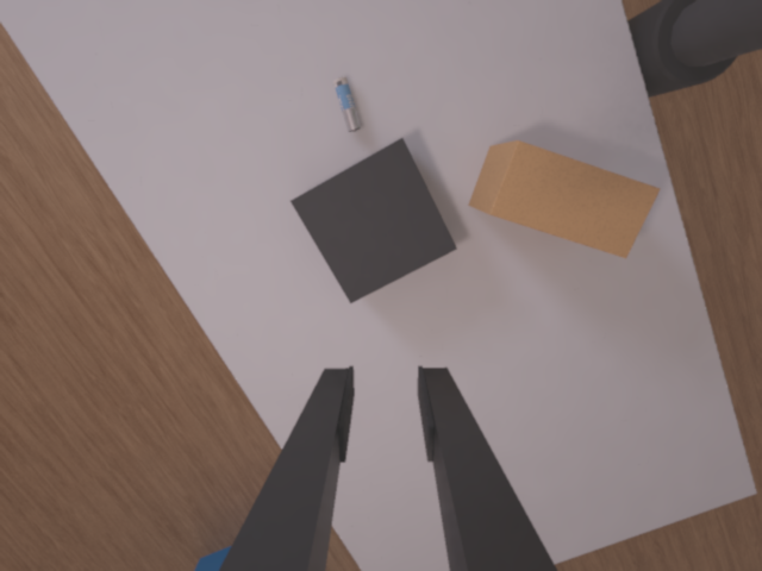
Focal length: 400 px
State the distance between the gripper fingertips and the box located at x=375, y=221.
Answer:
11.6 inches
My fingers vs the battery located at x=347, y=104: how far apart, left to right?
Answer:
left: 1.5 inches
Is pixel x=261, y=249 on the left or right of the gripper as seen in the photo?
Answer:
left
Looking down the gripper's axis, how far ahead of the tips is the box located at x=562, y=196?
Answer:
9.9 inches
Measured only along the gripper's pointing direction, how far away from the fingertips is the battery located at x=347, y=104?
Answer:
13.0 inches
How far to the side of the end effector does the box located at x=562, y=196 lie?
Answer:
right: 6.1 inches
